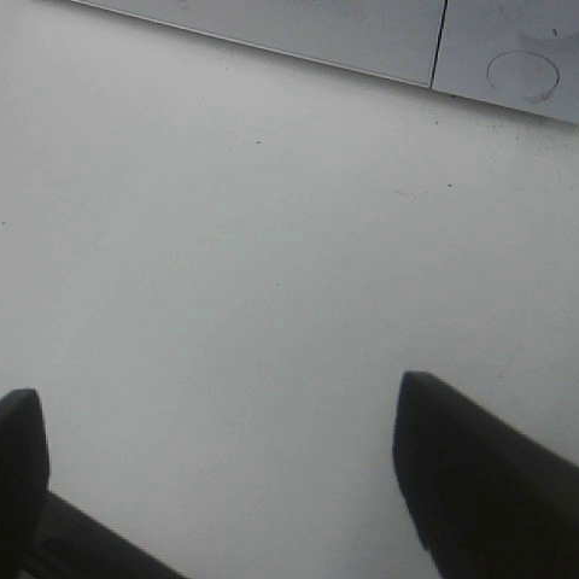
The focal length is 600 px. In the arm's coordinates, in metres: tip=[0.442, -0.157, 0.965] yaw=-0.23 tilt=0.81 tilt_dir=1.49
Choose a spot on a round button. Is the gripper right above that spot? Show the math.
Round button: pixel (524, 75)
Going straight down, the gripper lands at: (262, 501)
Error right in the picture ≈ 0.150 m
Error up in the picture ≈ 0.202 m
Picture right, in the arm's axes = (cos(yaw), sin(yaw)) = (cos(-0.23), sin(-0.23)) = (0.974, -0.228)
Picture up, in the arm's axes = (-sin(yaw), cos(yaw)) = (0.228, 0.974)
Move = error right × picture right + error up × picture up = 0.150 × (0.974, -0.228) + 0.202 × (0.228, 0.974) = (0.192, 0.163) m
Target = tip + move = (0.442, -0.157) + (0.192, 0.163) = (0.634, 0.006) m
Distance to move = √(0.192² + 0.163²) = 0.252 m
Lined up (within 0.02 m)? 0.252 ≥ 0.02, so no
